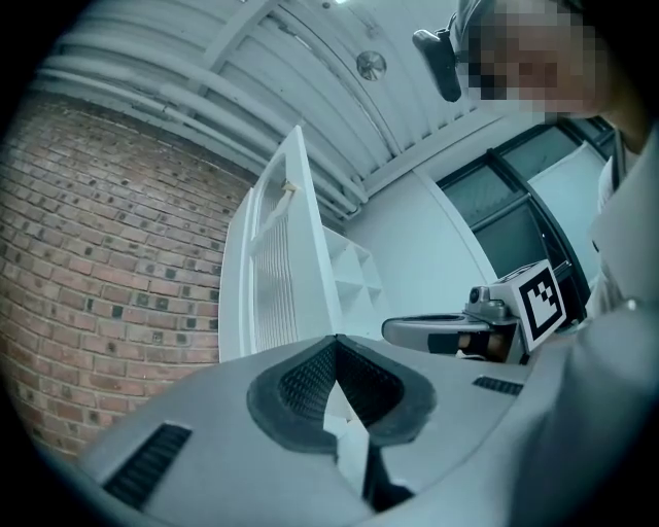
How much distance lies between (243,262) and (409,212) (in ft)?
4.942

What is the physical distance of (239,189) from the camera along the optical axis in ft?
2.801

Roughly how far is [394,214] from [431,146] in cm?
85.9

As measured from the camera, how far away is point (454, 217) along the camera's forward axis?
1.109 m

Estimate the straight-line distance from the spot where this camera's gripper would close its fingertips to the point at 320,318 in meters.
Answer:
0.047

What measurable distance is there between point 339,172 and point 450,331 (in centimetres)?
131.5

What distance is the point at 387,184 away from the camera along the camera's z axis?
1.614 metres

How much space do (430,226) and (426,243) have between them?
0.527 ft

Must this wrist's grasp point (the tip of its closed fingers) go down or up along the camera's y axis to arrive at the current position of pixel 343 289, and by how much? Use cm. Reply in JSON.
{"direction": "down", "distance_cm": 9.8}

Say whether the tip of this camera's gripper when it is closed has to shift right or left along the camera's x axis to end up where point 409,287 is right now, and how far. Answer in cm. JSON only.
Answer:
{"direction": "right", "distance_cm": 65.6}

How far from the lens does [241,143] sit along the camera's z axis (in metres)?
0.794

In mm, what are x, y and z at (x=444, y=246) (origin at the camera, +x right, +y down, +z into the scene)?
(938, -133, 1137)

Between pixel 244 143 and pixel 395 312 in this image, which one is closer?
pixel 244 143

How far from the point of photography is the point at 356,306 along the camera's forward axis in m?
0.881

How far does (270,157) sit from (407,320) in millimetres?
1259

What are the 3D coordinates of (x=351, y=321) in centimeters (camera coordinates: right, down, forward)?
(11.4, 34.9, 87.6)

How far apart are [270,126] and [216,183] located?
504mm

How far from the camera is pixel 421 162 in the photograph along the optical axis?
4.388 ft

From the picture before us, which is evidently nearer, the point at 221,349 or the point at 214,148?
the point at 221,349

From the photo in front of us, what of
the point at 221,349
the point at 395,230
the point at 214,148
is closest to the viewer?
the point at 221,349

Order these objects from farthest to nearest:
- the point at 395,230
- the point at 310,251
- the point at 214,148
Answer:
the point at 395,230
the point at 214,148
the point at 310,251

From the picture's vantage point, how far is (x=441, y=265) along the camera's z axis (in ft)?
3.691

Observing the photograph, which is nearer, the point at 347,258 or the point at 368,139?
the point at 347,258

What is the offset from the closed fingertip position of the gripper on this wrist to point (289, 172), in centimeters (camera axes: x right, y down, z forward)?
(-9.5, -23.8, 17.6)

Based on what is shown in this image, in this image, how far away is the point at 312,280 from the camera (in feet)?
0.556

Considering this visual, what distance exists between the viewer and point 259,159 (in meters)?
0.918

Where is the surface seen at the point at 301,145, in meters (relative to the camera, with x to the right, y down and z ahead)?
(-0.071, -0.266, 0.302)
